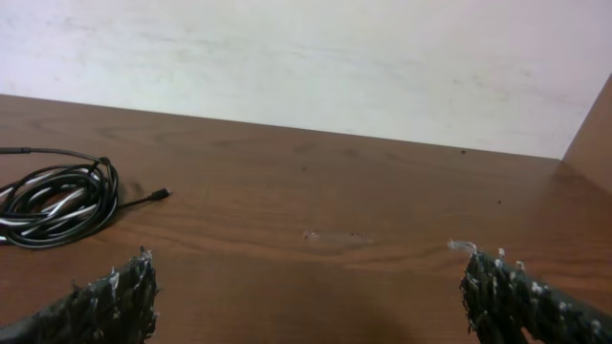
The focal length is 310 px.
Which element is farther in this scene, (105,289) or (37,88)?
(37,88)

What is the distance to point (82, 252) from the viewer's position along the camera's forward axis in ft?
0.97

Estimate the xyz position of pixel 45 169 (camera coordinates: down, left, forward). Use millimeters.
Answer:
(-1, 294, 350)

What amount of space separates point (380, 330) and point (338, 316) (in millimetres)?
37

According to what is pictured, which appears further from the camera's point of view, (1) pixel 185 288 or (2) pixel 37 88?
(2) pixel 37 88

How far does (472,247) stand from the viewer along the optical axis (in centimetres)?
37.3

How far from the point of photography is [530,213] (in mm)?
454

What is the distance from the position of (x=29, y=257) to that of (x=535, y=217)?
613 millimetres

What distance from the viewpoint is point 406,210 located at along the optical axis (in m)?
0.42

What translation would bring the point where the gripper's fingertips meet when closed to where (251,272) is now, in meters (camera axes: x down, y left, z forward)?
(0.064, 0.049, 0.204)

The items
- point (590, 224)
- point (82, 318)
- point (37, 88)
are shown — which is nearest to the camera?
point (82, 318)

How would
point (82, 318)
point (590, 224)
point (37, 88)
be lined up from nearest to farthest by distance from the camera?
point (82, 318) < point (590, 224) < point (37, 88)

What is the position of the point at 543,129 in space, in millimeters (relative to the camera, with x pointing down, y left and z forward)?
(-82, -476, 608)

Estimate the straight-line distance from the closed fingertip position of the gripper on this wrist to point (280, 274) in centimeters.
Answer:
21.8

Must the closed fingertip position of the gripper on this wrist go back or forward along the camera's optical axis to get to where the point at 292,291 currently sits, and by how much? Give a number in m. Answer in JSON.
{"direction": "forward", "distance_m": 0.191}

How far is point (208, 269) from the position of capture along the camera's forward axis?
0.30 m

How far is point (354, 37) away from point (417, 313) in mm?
432

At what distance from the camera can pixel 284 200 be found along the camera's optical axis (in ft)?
1.33

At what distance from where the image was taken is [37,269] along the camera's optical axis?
27.2 cm

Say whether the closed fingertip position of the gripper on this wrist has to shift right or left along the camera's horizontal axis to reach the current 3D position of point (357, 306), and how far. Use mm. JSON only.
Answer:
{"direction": "right", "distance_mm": 49}

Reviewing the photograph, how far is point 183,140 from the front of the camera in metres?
0.51

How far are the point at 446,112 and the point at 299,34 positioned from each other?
1.020ft

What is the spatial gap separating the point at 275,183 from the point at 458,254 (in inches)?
9.66

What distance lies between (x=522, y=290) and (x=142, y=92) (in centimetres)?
63.5

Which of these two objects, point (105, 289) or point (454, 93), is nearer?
point (105, 289)

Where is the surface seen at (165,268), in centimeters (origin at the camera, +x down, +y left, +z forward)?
(9.2, 12.9, 29.1)

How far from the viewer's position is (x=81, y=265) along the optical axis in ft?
0.92
